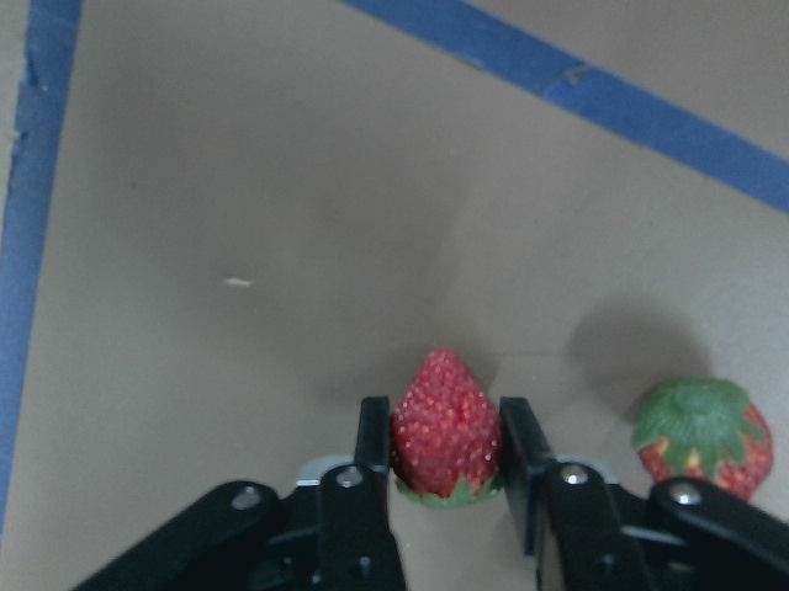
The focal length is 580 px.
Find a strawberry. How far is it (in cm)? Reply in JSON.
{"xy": [445, 419], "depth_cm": 13.3}
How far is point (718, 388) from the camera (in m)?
0.144
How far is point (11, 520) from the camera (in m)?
0.184
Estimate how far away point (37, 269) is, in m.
0.140
